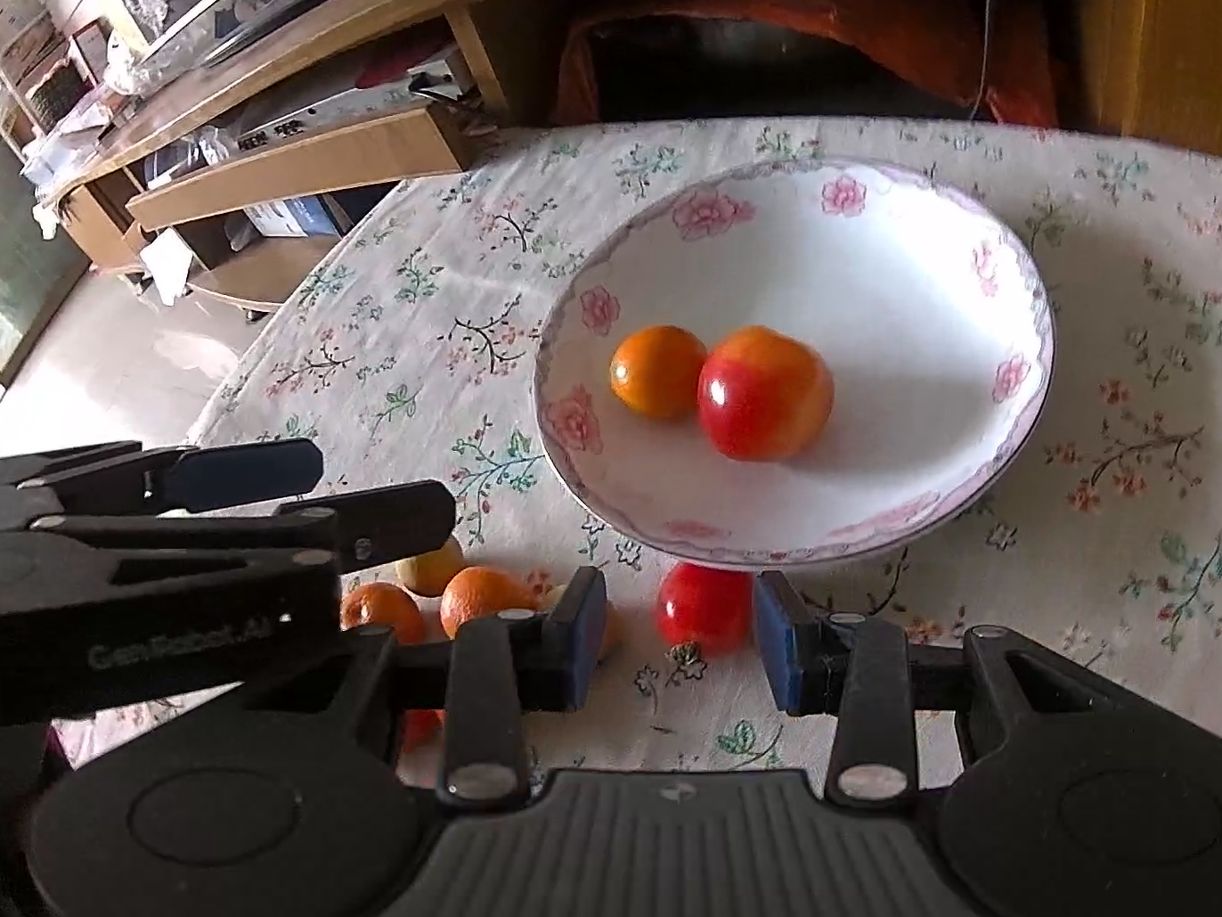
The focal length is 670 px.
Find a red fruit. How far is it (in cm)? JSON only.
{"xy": [704, 608], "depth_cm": 18.1}
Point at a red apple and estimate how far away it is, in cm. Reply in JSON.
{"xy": [765, 394], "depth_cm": 19.7}
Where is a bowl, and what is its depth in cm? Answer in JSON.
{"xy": [1019, 312], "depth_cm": 20.1}
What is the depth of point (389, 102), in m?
0.435
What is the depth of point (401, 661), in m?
0.085
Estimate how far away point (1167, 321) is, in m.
0.205
